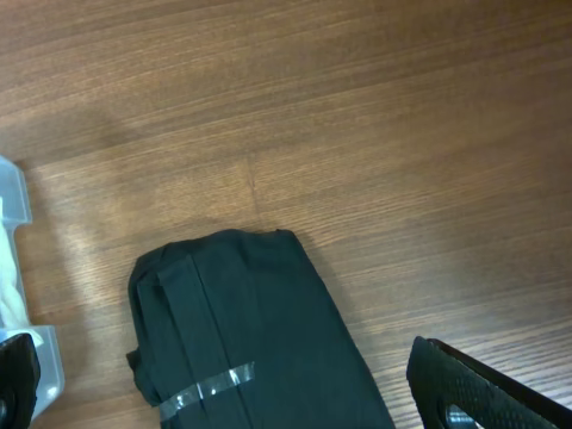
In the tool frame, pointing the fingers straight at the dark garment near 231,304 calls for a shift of 0.2 cm left and 12.6 cm down.
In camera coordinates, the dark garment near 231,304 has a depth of 31.3 cm.
